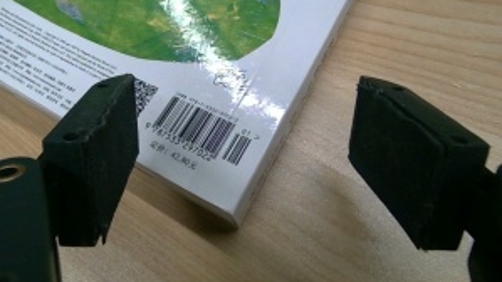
Q1. Does a 1 inch opening suffice to grasp the barcode @ column 187, row 121 across its width? True or false?
A1. true

Q2. Say the depth of the QR code @ column 146, row 89. In inches, please. No need to be exact.
A2. around 5 inches

Q3. How far into the scene is the barcode @ column 187, row 121, counting from the camera (inches)? No need to be exact.
A3. around 5 inches

